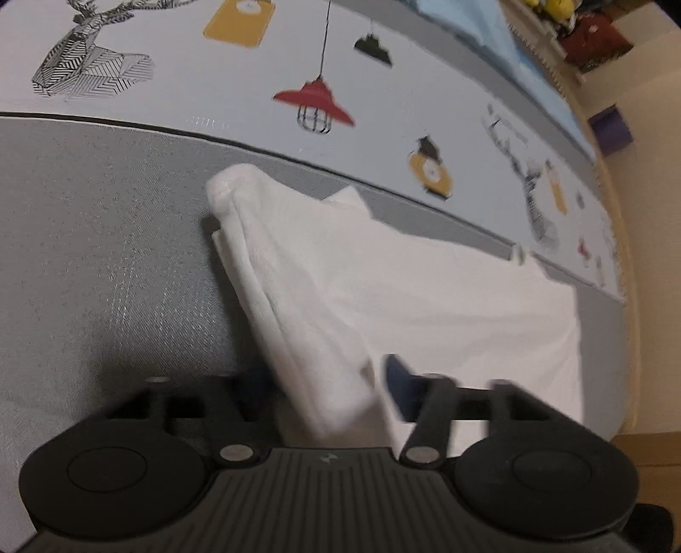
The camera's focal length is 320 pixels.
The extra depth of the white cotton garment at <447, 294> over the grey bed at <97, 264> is 8.9 centimeters.
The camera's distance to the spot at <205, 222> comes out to 18.8 centimeters.
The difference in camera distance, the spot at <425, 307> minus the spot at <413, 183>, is -5.8 centimeters.
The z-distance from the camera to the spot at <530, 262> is 32.8 centimeters.
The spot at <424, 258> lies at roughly 23.7 centimeters from the camera.
